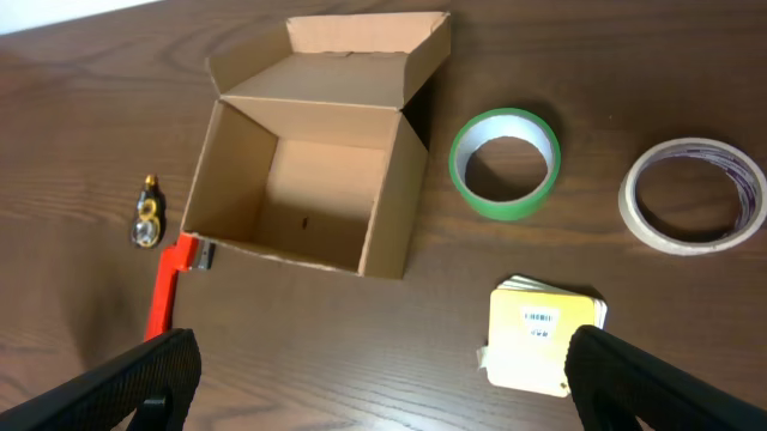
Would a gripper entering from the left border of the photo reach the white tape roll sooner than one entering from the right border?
no
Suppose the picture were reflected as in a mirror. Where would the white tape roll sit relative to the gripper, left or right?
left
